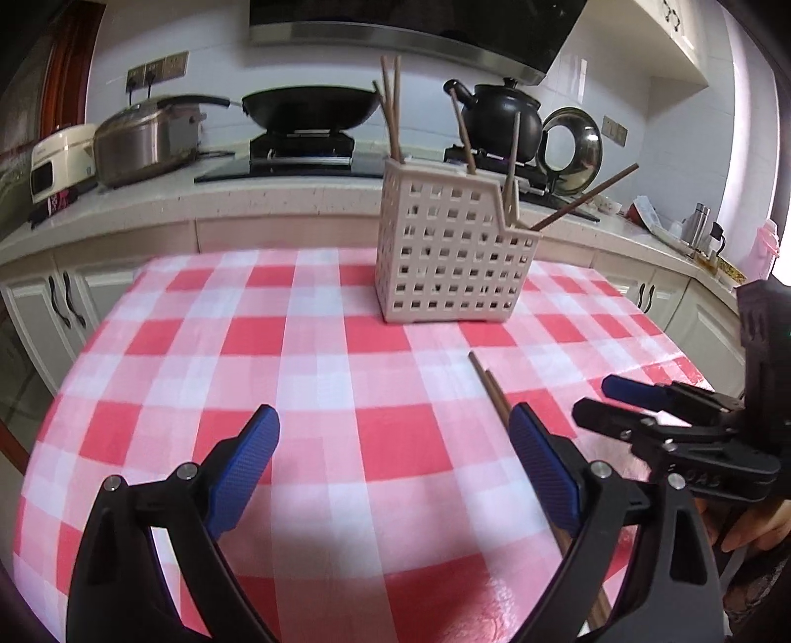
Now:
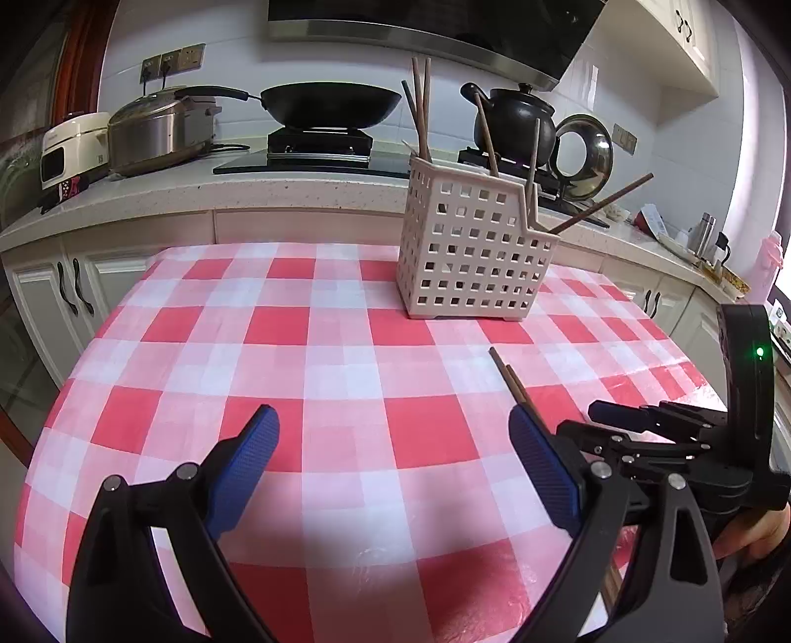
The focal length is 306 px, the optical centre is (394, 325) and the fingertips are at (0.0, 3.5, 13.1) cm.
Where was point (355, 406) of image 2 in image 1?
[326, 417]
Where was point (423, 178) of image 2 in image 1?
[394, 180]
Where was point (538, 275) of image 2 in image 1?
[520, 274]
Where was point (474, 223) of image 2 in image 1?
[448, 224]
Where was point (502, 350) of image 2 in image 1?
[482, 354]
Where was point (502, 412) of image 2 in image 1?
[479, 420]
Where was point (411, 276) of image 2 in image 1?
[386, 281]
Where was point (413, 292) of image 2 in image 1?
[388, 297]
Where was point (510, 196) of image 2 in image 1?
[485, 194]
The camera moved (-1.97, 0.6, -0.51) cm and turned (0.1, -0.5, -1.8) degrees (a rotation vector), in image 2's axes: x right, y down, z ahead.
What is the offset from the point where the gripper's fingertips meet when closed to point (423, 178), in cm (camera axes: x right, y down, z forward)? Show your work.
Same point in image 1: (394, 180)
Lens distortion: too large to triangulate
Estimated depth ≈ 23.9 cm
Right of the camera ≈ 2.5 cm
Down from the camera ≈ -12.5 cm
Offset = (right, down, depth) − fingertips = (2.5, -12.5, 23.9) − (0.0, 3.5, 13.1) = (2.5, -16.0, 10.8) cm
Between the fingers? no
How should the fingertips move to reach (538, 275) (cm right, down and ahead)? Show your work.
Same point in image 1: (520, 274)
Lens distortion: too large to triangulate
Estimated depth ≈ 29.4 cm
Right of the camera ≈ 15.2 cm
Down from the camera ≈ -5.3 cm
Offset = (right, down, depth) − fingertips = (15.2, -5.3, 29.4) − (0.0, 3.5, 13.1) = (15.2, -8.8, 16.3) cm
Between the fingers? no
